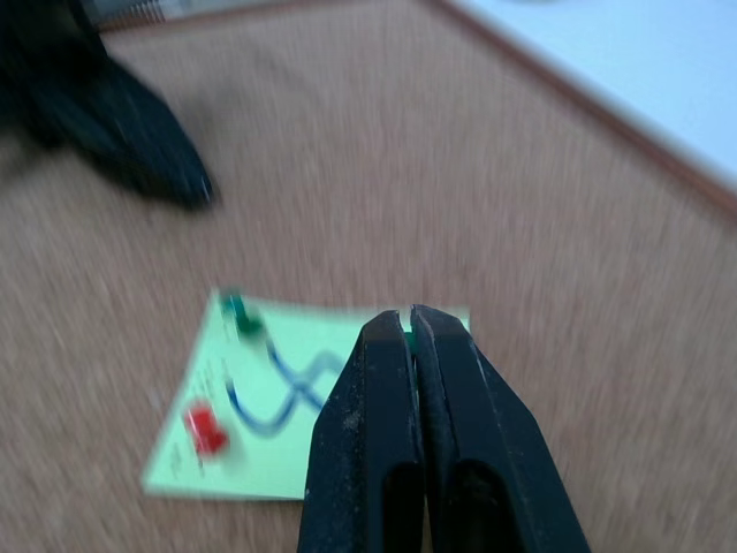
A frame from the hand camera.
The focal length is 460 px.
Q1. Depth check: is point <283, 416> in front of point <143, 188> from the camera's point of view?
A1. yes

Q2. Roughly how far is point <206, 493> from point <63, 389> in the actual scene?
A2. roughly 49mm

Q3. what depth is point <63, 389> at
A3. Close to 118mm.

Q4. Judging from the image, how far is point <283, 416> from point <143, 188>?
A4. 98mm

